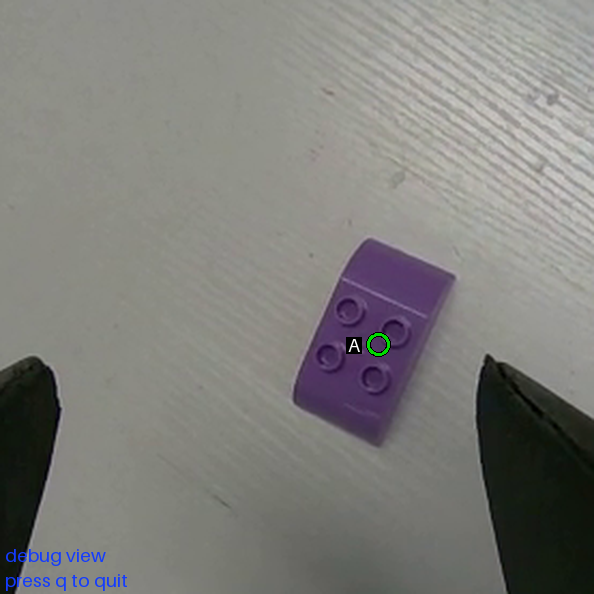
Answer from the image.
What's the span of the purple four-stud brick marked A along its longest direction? 6 centimetres
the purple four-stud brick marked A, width 3 centimetres
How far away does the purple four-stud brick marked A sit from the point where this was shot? 27 centimetres
